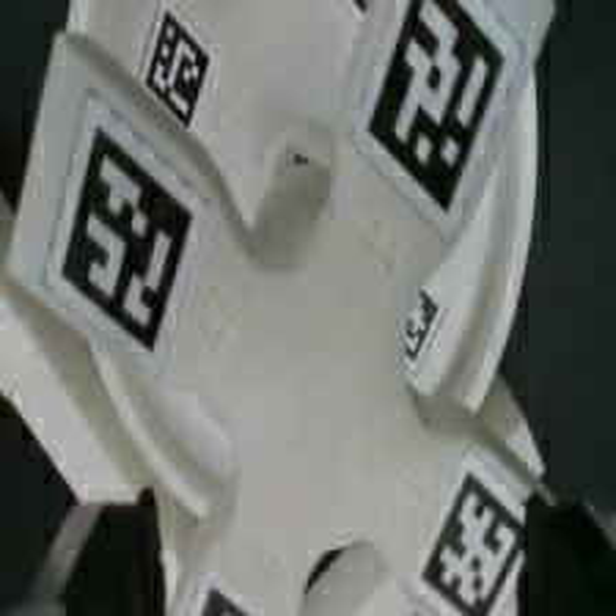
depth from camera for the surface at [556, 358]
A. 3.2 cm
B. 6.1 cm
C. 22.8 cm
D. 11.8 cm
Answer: C
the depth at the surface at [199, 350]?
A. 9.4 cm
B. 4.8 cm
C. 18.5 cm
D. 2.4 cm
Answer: A
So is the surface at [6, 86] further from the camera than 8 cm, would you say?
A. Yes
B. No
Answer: A
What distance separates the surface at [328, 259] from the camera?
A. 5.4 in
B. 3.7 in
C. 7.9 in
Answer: B
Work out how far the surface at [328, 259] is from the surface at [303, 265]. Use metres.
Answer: 0.005 m
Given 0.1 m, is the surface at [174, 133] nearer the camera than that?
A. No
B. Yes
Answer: B
